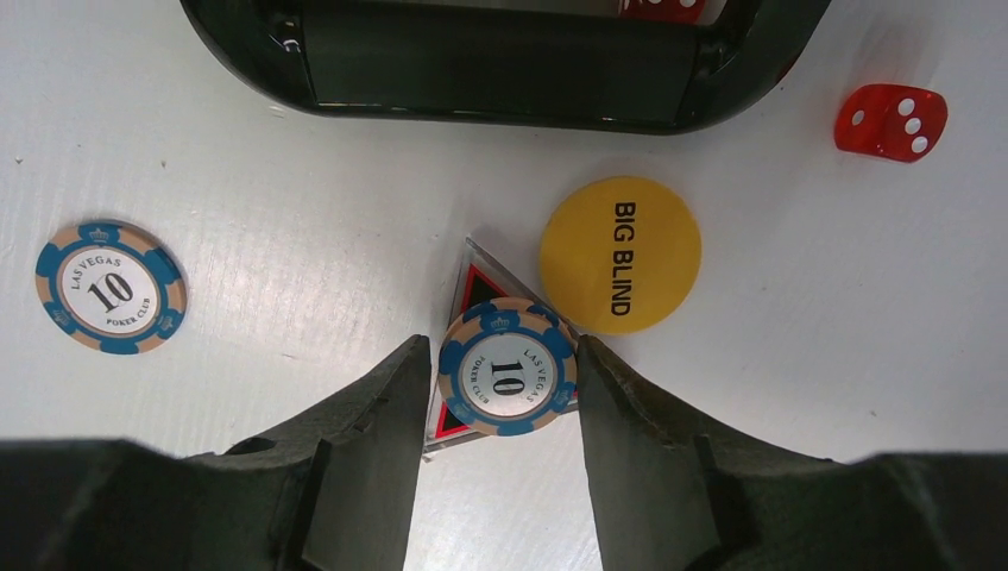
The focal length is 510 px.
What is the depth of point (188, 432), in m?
0.166
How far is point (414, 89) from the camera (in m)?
0.118
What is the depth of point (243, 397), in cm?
16.3
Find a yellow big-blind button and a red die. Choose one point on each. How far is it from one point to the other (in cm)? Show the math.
Yellow big-blind button: pixel (621, 237), depth ≈ 14.8 cm
Red die: pixel (894, 115), depth ≈ 12.7 cm
Difference in the image plane ≈ 7.0 cm
Depth difference = 14.8 - 12.7 = 2.1 cm
Distance = √(difference in the image plane² + depth difference²) = √(7.0² + 2.1²) = 7.3 cm
